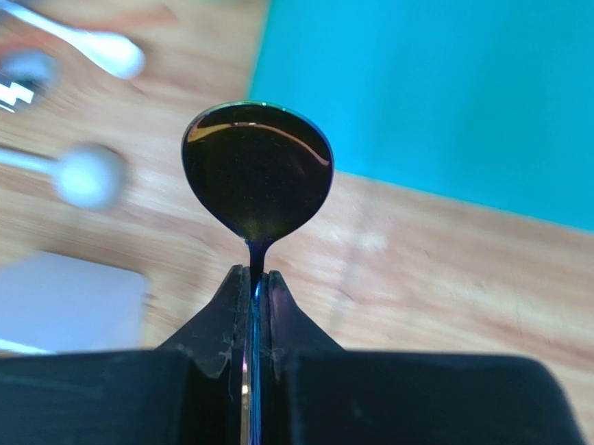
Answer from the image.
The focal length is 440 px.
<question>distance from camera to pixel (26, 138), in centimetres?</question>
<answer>Around 30.5 cm.</answer>
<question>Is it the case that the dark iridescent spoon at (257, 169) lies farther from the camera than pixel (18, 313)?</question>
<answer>no</answer>
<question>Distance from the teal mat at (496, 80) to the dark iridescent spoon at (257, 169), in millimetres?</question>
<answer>Just about 221 mm.</answer>
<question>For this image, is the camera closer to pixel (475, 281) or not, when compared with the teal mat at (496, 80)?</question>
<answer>no</answer>
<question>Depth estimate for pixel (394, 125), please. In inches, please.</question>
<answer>Approximately 11.5 in.</answer>
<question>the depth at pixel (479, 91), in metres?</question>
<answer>Somewhere near 0.290 m.</answer>
